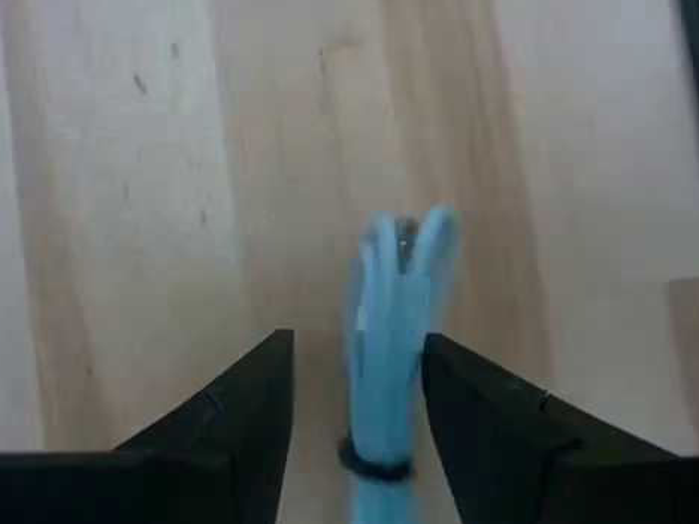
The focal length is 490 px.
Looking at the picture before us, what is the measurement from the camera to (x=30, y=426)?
0.419 feet

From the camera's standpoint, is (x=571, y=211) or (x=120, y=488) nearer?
(x=120, y=488)

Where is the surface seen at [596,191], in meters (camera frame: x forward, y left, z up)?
(0.175, -0.086, 0.024)

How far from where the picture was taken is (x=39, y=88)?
139mm

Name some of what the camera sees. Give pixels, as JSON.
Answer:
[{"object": "light-blue bundled cable", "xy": [393, 324]}, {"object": "dark band", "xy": [374, 462]}]

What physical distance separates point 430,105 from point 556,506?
13.3cm

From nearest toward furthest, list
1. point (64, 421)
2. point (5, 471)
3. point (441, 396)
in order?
point (5, 471) → point (441, 396) → point (64, 421)

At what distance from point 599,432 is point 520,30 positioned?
0.503 feet

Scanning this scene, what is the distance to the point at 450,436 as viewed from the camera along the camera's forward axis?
9.0cm

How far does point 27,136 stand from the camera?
0.137 m

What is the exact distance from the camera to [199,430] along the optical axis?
6.2 centimetres

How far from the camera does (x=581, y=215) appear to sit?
0.172 metres

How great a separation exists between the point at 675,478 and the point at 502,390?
0.036 meters

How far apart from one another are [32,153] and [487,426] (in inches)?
5.61

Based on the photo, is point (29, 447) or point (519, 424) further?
point (29, 447)

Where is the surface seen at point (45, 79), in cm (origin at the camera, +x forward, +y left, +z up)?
(14.0, 9.2, 5.6)

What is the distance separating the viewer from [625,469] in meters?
0.048

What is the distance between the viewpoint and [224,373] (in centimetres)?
8.2
